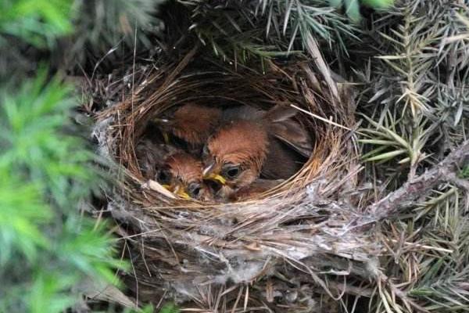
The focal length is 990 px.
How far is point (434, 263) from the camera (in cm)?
34.7
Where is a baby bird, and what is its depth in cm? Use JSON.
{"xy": [255, 149], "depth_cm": 40.8}
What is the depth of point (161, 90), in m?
0.390
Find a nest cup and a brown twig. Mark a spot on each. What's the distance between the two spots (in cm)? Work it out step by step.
Nest cup: at (238, 228), depth: about 35.0 cm
Brown twig: at (419, 186), depth: about 33.5 cm
Difference across the image: about 6.3 cm
Depth difference = 35.0 - 33.5 = 1.5 cm
Straight-line distance = sqrt(difference across the image^2 + depth difference^2) = sqrt(6.3^2 + 1.5^2) = 6.5 cm
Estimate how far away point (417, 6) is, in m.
0.354
